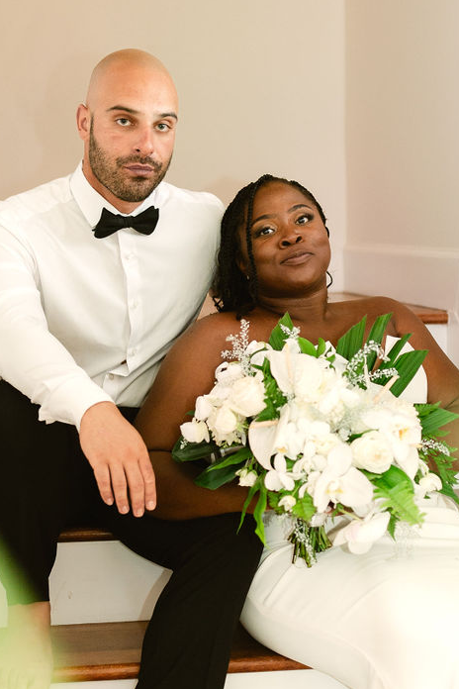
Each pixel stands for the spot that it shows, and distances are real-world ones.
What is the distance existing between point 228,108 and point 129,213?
5.98 feet

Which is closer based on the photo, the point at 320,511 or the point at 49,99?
the point at 320,511

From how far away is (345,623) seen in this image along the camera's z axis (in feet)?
6.30

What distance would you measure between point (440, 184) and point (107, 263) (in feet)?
3.82

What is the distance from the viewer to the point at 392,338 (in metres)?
2.35

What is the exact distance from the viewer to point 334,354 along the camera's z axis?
205 centimetres

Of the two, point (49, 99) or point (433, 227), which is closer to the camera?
point (433, 227)

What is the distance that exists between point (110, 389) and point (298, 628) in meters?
0.73

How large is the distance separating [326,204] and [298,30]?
1.90 ft

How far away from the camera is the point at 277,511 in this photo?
82.5 inches

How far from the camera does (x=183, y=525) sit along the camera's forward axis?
7.20 feet

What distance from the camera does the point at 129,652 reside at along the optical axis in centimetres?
211

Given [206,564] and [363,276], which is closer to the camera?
[206,564]

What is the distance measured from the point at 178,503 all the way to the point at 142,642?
0.26m

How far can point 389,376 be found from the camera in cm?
217

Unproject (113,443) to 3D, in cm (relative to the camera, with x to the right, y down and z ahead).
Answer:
(-19, 16, 196)

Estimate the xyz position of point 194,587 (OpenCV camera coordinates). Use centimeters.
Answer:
(-6, 43, 206)

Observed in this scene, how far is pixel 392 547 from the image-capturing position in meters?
2.04

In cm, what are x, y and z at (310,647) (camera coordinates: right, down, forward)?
(14, 51, 199)

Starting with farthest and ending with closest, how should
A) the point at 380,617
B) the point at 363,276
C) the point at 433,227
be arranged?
the point at 363,276, the point at 433,227, the point at 380,617

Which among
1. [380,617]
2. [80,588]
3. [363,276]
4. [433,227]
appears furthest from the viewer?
[363,276]

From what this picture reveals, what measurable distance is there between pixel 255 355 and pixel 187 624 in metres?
0.48

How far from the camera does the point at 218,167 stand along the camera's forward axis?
422 centimetres
